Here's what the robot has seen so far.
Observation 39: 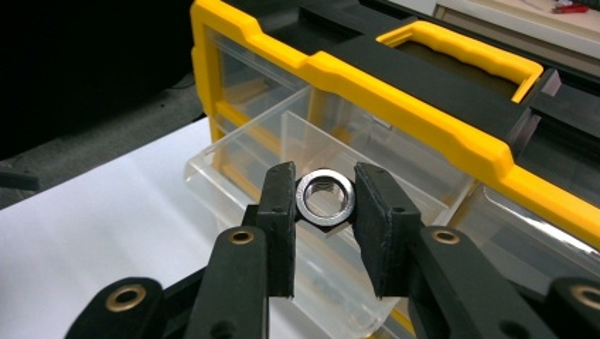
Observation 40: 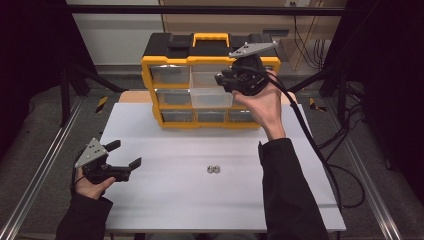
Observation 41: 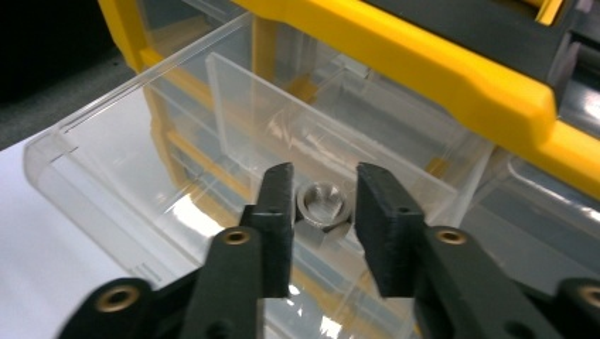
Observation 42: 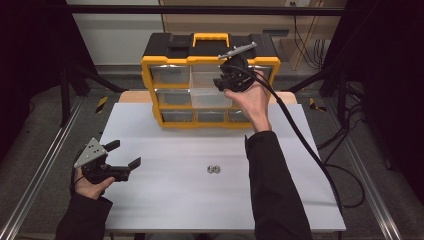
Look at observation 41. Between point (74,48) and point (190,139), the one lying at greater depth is point (74,48).
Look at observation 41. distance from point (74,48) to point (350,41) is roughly 1538 mm
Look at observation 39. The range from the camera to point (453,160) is 165 mm.
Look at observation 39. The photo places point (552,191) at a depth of 148 mm.
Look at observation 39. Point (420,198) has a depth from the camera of 163 mm.
